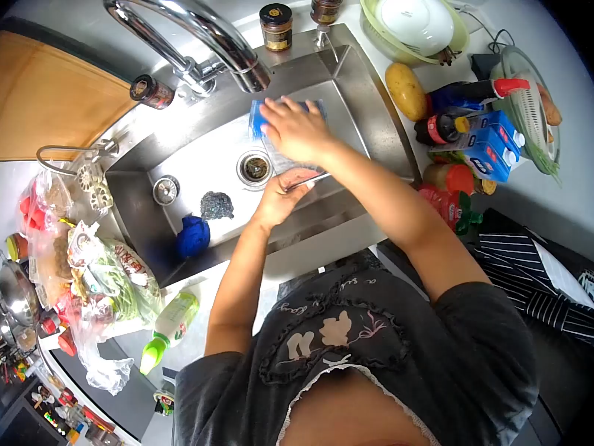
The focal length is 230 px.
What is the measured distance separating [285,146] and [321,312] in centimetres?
24.9

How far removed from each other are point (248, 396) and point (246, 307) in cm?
17.3

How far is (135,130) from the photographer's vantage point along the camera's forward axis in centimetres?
42.0

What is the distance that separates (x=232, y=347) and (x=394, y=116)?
555 millimetres

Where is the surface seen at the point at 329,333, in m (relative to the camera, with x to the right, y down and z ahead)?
(0.045, 0.143, 0.273)

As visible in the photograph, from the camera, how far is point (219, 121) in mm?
557

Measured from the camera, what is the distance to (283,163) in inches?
14.68

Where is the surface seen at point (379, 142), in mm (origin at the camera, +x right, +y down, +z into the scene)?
(222, -215, 553)

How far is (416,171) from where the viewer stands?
1.535 feet

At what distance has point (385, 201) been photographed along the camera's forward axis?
0.29m

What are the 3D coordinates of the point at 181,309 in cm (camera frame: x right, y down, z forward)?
(-26.1, 19.6, 44.4)

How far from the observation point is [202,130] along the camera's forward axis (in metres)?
0.54

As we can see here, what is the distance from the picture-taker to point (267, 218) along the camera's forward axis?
1.221 ft

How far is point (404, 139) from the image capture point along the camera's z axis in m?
0.46

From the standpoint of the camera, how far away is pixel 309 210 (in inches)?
24.29
